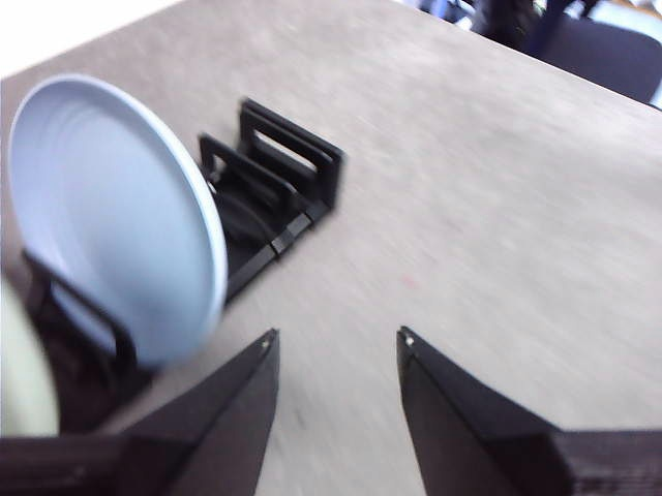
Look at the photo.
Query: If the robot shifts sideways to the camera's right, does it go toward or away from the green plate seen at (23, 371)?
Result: away from
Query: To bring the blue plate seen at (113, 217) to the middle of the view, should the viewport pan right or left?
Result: left
